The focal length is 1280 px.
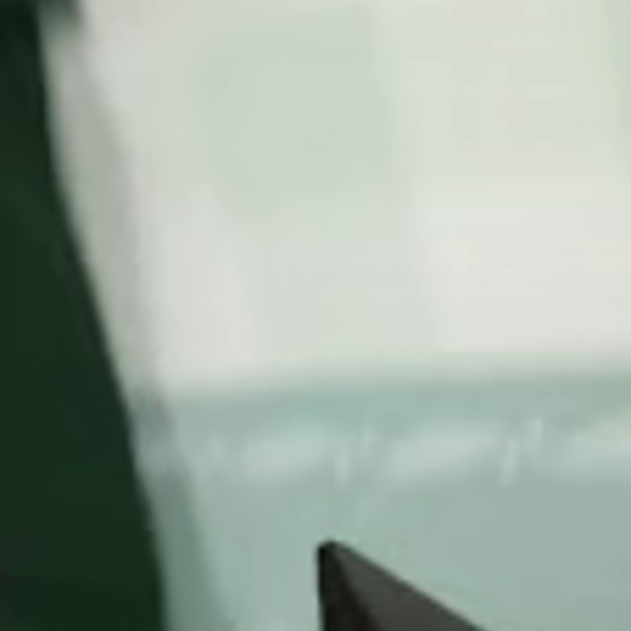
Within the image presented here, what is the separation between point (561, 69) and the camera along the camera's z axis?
0.245m

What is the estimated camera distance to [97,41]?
278 millimetres

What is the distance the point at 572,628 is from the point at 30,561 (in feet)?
0.464

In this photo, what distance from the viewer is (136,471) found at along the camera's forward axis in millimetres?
314

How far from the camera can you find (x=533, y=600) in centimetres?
28.6

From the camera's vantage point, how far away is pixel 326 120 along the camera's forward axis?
0.266m

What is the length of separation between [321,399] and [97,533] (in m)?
0.078

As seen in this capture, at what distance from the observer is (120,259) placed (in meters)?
0.295

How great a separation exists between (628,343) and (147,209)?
0.107 metres

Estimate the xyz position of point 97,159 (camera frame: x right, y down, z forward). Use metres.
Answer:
(-0.049, -0.036, 0.288)

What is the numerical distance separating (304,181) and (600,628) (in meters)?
0.114

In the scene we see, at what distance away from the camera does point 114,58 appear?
278 mm

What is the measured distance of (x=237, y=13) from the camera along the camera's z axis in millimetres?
265

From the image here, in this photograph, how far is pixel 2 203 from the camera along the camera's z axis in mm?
301

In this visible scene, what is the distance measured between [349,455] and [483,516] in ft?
0.104

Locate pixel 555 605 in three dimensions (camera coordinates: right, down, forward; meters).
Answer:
(0.051, 0.063, 0.284)

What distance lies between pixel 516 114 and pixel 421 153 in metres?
0.020

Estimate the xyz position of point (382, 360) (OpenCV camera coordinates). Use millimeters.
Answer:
(14, 10, 279)
